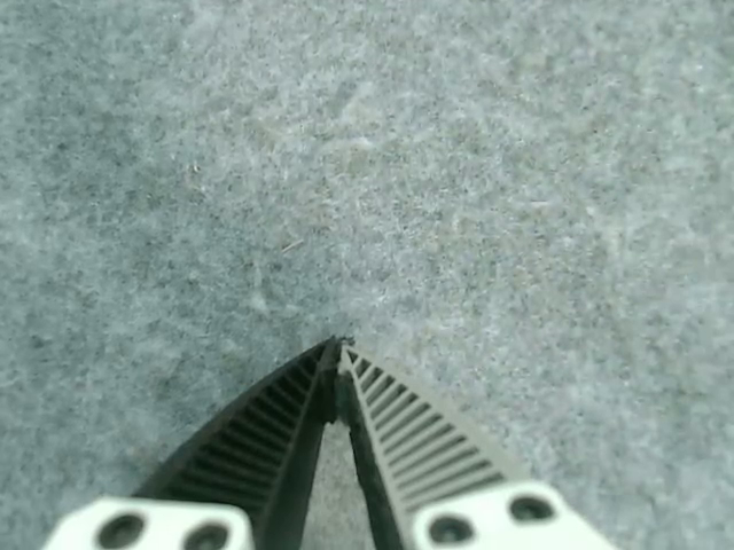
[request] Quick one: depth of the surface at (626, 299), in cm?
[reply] 14
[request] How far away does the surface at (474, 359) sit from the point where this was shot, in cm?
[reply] 13
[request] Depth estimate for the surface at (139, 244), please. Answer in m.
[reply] 0.14
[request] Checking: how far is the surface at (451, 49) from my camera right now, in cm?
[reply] 14
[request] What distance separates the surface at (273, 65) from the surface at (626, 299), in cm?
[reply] 11
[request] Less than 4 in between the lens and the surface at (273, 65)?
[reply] No
